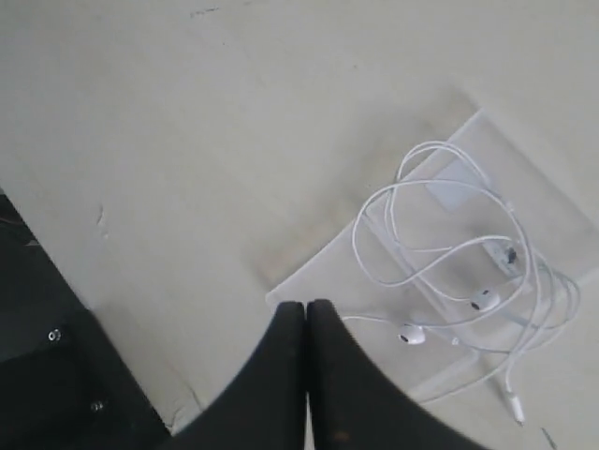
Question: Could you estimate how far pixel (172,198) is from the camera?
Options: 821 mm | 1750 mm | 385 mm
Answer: 385 mm

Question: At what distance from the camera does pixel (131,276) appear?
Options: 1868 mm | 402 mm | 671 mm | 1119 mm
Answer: 402 mm

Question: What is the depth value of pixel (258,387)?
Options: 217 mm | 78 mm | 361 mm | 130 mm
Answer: 78 mm

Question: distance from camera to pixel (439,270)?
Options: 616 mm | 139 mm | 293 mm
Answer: 293 mm

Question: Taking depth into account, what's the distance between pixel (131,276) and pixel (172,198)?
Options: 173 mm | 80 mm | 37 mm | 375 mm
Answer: 80 mm

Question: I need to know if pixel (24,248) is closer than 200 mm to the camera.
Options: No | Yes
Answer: No

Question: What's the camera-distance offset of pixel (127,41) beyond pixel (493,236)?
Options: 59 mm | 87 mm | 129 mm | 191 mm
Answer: 129 mm

